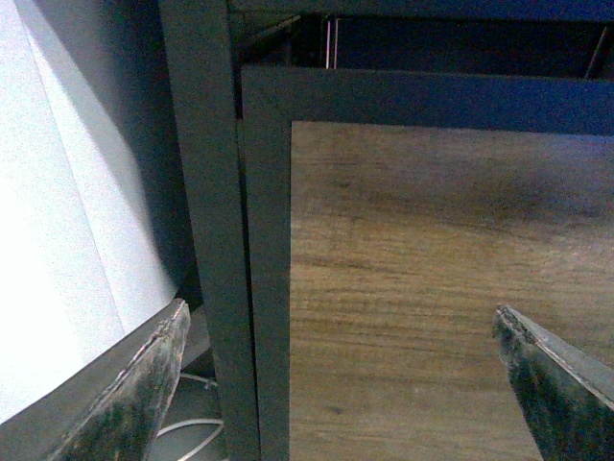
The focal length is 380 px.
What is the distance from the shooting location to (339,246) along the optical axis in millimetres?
267

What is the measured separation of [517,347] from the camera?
0.09 meters

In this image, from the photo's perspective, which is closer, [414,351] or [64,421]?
[64,421]

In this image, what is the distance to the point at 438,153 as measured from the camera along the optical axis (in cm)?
22.5

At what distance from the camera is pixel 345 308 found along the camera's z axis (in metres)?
0.30

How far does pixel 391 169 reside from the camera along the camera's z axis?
23.2 centimetres

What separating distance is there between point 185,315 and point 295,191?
15.7 cm

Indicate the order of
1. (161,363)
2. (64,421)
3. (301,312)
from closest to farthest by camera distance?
(64,421)
(161,363)
(301,312)

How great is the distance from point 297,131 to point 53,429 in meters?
0.19

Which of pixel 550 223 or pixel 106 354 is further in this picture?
pixel 550 223

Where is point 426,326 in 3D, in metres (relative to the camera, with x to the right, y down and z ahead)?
(0.095, 0.073, 0.303)

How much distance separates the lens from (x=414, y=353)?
12.59 inches

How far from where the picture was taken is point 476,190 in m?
0.24

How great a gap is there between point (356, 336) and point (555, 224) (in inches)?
6.53

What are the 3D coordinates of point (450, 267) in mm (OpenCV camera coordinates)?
(102, 24, 271)

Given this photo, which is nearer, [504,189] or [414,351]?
[504,189]

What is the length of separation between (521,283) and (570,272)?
33mm

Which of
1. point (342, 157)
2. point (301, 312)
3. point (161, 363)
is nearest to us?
point (161, 363)

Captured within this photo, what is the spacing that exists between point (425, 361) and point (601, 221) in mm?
166

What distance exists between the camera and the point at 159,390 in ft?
0.28

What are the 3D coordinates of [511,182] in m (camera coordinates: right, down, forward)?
(0.126, -0.031, 0.233)

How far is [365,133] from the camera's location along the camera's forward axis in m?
0.22

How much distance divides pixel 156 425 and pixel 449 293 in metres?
0.24
